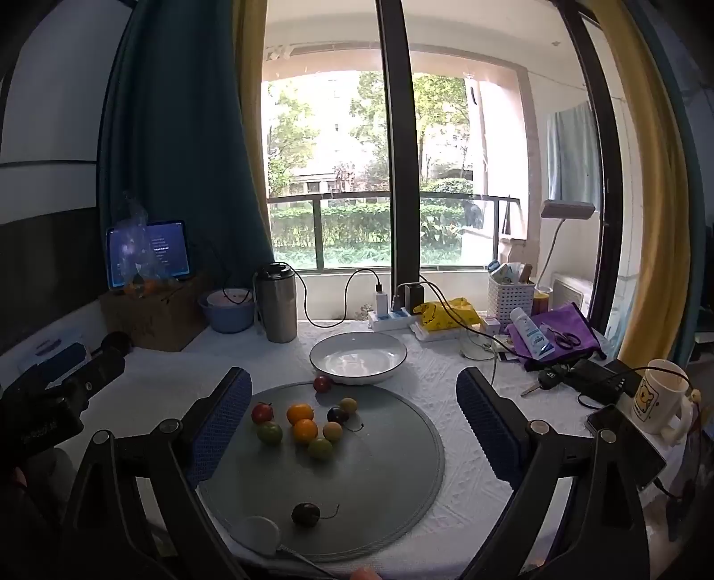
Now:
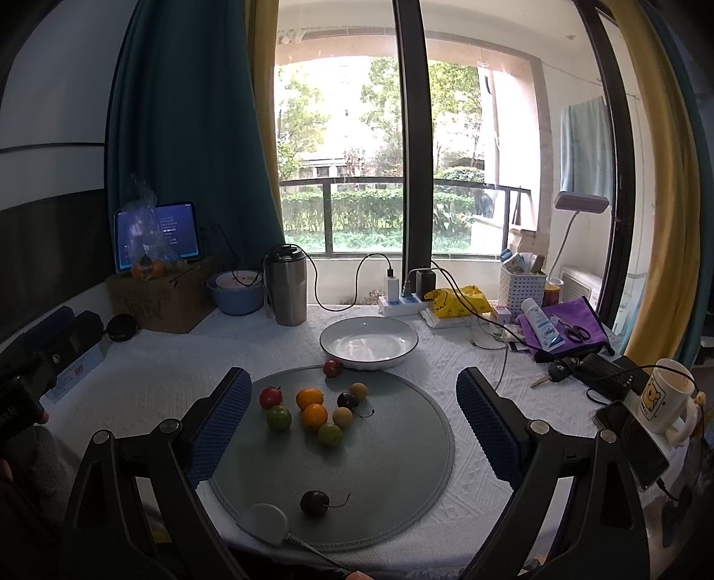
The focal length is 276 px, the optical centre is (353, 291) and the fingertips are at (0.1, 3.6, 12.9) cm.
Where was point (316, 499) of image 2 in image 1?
[307, 511]
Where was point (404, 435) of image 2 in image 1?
[393, 447]
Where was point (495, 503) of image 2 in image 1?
[486, 511]
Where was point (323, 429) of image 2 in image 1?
[313, 443]
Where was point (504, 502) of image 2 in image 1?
[501, 505]
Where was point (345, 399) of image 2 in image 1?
[334, 414]
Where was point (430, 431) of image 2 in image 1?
[420, 442]
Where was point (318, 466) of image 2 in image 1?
[309, 479]
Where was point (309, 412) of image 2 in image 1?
[299, 427]
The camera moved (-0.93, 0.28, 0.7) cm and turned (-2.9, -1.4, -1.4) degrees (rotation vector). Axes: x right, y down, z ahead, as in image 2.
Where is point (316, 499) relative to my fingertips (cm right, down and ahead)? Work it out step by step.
In image 1: (307, 511)
Lens distortion: too large to triangulate
Depth ≈ 19.8 cm
Right of the camera ≈ -3.3 cm
Down from the camera ≈ 19.0 cm
Offset = (right, down, depth) − fingertips = (-3.3, 19.0, 19.8) − (0.1, 3.6, 12.9) = (-3.4, 15.4, 6.9) cm
Between the fingers? no
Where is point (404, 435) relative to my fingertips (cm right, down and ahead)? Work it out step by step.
In image 1: (393, 447)
Lens distortion: too large to triangulate
Depth ≈ 30.3 cm
Right of the camera ≈ 6.3 cm
Down from the camera ≈ 17.7 cm
Offset = (right, down, depth) − fingertips = (6.3, 17.7, 30.3) − (0.1, 3.6, 12.9) = (6.2, 14.1, 17.4) cm
Between the fingers? no
